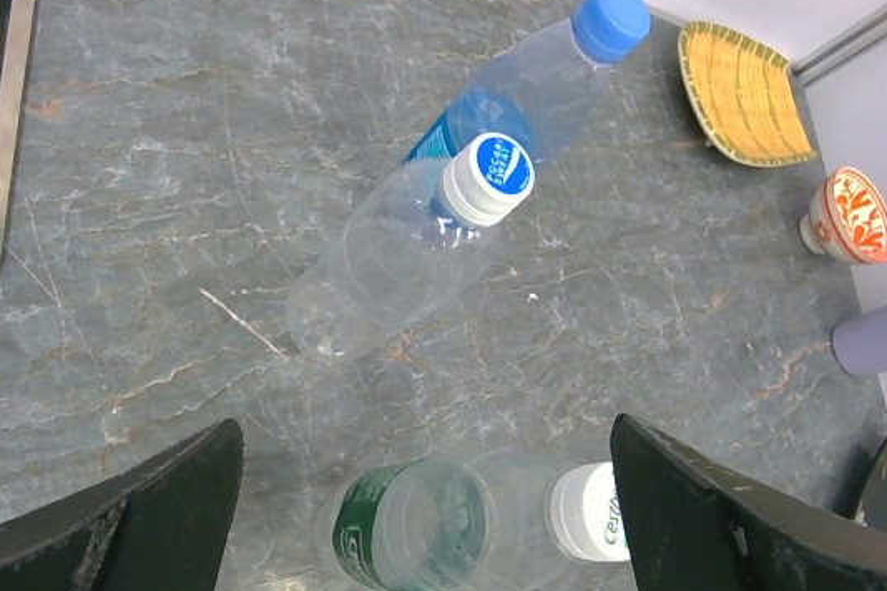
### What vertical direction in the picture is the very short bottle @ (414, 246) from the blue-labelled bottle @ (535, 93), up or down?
down

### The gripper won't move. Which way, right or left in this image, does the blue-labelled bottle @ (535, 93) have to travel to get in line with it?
left

